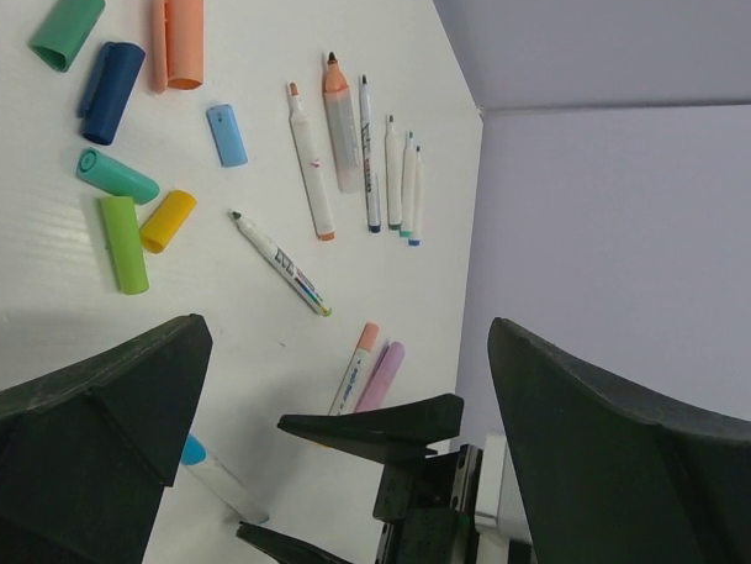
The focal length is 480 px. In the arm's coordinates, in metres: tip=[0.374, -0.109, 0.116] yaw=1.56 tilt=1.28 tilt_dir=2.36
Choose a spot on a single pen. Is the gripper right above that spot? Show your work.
Single pen: pixel (280, 263)
Spot straight below the gripper: (99, 295)
Gap right in the picture: about 0.123 m
Gap up in the picture: about 0.000 m
Picture right, in the arm's axes = (cos(yaw), sin(yaw)) = (cos(1.56), sin(1.56)) = (0.011, 1.000)
Picture up, in the arm's axes = (-sin(yaw), cos(yaw)) = (-1.000, 0.011)
Move = gap right * picture right + gap up * picture up = 0.123 * (0.011, 1.000) + 0.000 * (-1.000, 0.011) = (0.001, 0.123) m
Target = tip + move = (0.374, -0.109) + (0.001, 0.123) = (0.375, 0.014) m
Distance to move = sqrt(0.001^2 + 0.123^2) = 0.123 m
Lined up (within 0.02 m)? 0.123 >= 0.02, so no
